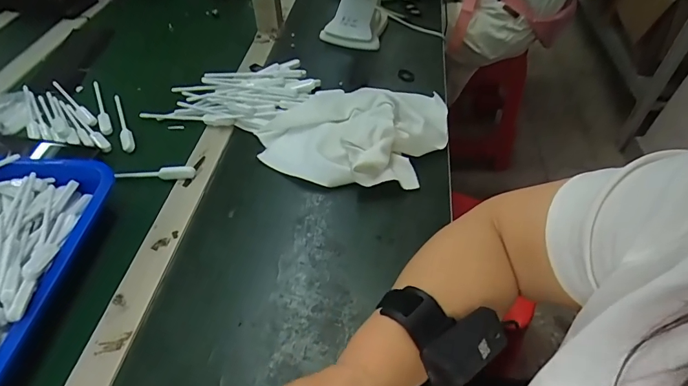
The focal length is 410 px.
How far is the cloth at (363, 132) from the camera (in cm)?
54.9
